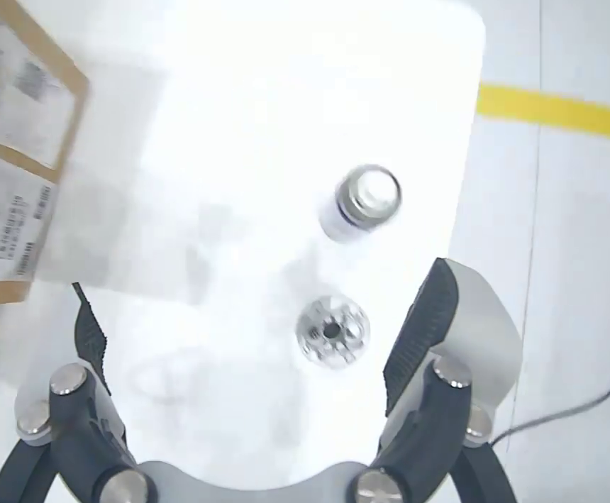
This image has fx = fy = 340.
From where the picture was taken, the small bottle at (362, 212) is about 23.3 centimeters away.
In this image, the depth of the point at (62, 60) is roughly 27.9 centimeters.
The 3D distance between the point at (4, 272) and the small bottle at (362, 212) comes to 31.1 centimeters.
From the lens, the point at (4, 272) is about 27.4 centimeters away.
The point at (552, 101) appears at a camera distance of 101.4 centimeters.
